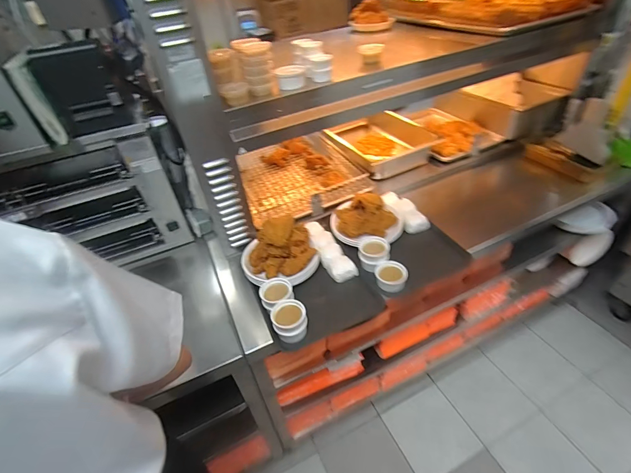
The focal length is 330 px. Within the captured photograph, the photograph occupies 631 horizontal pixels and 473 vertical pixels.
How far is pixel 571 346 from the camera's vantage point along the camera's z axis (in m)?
1.429

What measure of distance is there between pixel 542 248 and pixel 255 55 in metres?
1.246

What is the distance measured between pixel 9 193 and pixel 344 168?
1026 millimetres

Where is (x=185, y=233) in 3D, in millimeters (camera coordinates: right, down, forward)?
(-433, -8, 1109)

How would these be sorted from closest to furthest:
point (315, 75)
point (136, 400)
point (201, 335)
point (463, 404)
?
point (136, 400), point (315, 75), point (201, 335), point (463, 404)

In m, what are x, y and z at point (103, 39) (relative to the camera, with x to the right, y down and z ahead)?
(-0.572, -0.532, 0.902)

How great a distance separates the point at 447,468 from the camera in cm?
122.4

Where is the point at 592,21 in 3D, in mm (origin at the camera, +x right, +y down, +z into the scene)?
(979, -758, 1180)

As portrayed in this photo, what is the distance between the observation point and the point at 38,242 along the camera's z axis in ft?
1.019

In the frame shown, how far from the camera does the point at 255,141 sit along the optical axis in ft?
2.841

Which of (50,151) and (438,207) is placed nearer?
(50,151)

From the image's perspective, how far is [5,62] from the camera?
2.278 feet

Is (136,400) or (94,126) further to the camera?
(94,126)

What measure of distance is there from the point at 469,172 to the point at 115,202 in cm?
127.3

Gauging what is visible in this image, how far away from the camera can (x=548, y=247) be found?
1.317 m

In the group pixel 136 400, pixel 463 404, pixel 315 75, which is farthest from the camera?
pixel 463 404

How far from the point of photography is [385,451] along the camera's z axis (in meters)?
1.295

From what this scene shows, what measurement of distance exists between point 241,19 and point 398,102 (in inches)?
61.54

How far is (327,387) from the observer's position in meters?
1.151

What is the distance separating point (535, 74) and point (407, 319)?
1306 mm

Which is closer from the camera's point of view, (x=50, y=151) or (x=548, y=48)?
(x=50, y=151)

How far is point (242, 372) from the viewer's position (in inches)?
33.20

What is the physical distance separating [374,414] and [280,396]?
0.522m
